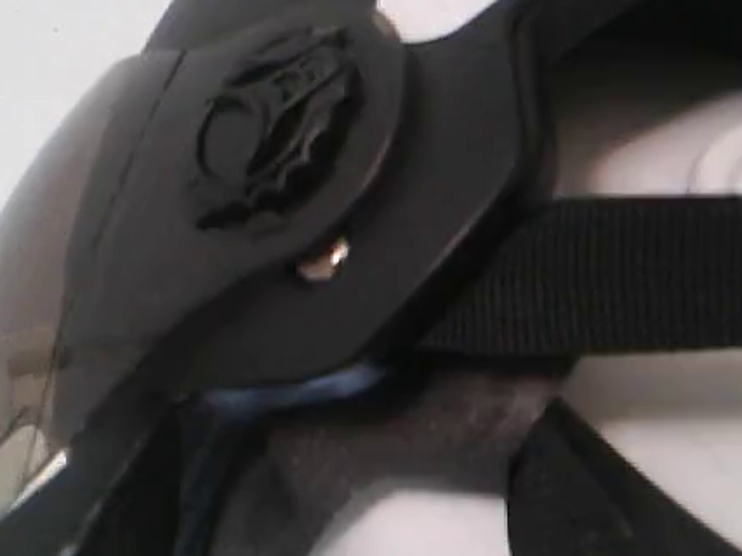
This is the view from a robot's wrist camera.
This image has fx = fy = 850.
Where does the chin strap @ [734, 271] lie vertically with respect to the gripper's line of approach, according to the wrist camera?
=> Move 3.4 cm up.
Is the chin strap @ [734, 271] leftward or rightward of the gripper?
=> Should be right.
